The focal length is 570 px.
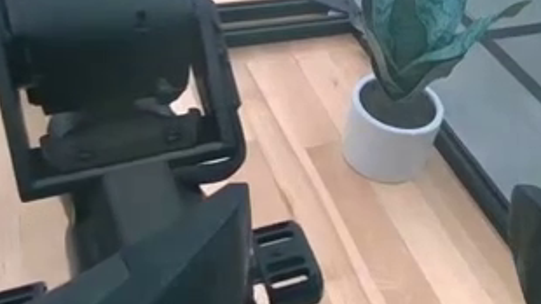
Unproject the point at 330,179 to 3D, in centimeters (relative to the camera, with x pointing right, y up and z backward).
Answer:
(6.4, -2.8, -59.3)

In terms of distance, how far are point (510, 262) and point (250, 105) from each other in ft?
1.075

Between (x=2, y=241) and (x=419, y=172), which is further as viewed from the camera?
(x=419, y=172)

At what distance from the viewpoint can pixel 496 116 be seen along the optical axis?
6.639ft

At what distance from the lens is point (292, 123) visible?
0.647 meters

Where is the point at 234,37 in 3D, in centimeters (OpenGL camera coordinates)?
(-4.4, 14.7, -72.7)

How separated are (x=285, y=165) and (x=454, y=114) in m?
1.553

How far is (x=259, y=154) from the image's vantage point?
0.611 metres

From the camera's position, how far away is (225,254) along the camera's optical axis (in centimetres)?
9.1

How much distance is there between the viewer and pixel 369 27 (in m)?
0.517

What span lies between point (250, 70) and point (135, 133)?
1.630 feet

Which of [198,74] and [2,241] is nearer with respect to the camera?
[198,74]

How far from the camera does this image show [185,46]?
0.215m

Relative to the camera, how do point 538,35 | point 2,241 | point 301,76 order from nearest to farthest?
point 2,241 → point 301,76 → point 538,35

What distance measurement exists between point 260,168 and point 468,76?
1787 mm

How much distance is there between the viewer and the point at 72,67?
8.05 inches

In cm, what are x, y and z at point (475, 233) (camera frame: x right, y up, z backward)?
(20.8, -8.2, -56.1)

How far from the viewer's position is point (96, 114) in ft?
0.731

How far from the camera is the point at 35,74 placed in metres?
0.202

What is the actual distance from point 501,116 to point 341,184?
5.395 feet

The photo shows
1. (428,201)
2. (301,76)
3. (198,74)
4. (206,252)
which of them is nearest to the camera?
(206,252)

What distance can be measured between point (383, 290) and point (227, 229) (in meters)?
0.446

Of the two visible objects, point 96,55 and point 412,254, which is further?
point 412,254
